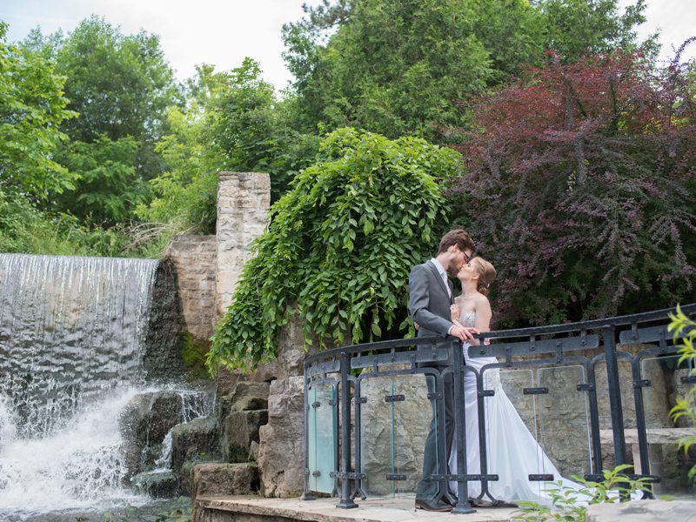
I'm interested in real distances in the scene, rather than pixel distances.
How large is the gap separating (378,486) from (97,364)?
848 centimetres

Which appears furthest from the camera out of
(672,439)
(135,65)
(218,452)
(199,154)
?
(135,65)

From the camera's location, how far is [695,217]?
6.66 metres

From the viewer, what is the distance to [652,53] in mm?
17419

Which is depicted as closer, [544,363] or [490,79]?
[544,363]

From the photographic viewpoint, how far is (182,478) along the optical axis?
8742mm

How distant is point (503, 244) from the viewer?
23.5ft

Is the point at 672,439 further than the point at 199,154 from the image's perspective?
No

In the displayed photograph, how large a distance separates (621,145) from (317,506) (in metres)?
4.54

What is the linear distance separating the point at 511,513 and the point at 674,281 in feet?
12.7

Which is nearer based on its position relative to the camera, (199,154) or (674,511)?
(674,511)

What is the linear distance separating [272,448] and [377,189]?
9.45 ft

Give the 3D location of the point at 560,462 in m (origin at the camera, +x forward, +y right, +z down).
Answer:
(4.28, 1.19, 1.13)

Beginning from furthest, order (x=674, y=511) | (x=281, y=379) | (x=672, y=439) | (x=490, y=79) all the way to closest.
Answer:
(x=490, y=79) > (x=281, y=379) > (x=672, y=439) > (x=674, y=511)

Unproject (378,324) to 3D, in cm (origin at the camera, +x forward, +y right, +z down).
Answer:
(787, 32, 65)

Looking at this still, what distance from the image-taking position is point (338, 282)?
754cm

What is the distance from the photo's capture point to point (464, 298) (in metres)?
5.35

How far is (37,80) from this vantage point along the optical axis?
67.1ft

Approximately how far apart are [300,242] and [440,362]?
3.88 m

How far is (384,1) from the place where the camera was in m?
16.1

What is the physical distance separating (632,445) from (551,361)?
635mm

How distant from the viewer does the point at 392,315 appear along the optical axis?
24.5 ft

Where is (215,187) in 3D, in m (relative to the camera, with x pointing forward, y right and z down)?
(14.63, -2.56, -1.42)
